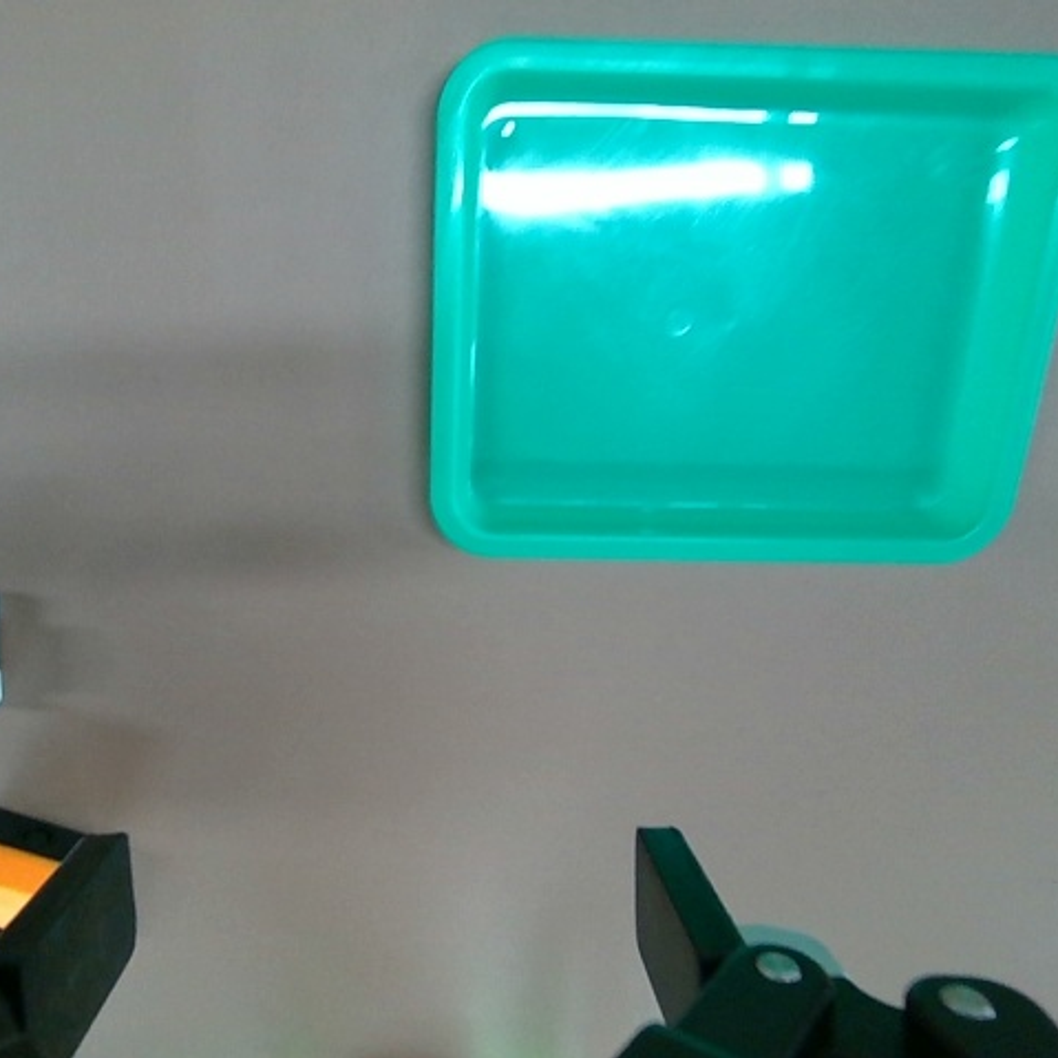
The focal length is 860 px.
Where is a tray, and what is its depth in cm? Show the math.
Position in the image: (458, 332)
Endpoints: (756, 559), (772, 47)
Span in pixels = sqrt((772 - 756)**2 + (559 - 47)**2) = 512 px
Actual span ~ 26.4 cm
Depth = focal length * actual span / span in pixels = 860 * 26.4 / 512 = 44.3 cm
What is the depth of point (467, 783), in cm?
55.8
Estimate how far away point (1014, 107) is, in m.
0.429
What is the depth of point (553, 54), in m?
0.407
